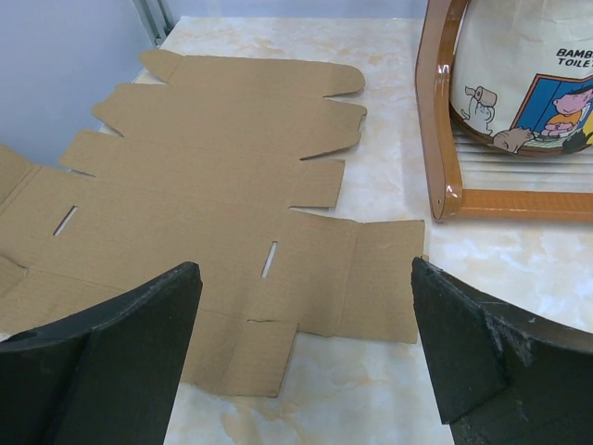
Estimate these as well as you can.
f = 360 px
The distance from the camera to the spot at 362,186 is 28.9 cm.
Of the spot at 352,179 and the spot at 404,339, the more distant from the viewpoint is the spot at 352,179.
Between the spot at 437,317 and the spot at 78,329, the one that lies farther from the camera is the spot at 437,317.
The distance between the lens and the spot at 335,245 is 26.0 cm.
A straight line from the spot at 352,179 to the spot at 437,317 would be 18.9 cm long.
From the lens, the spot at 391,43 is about 39.9 cm away.
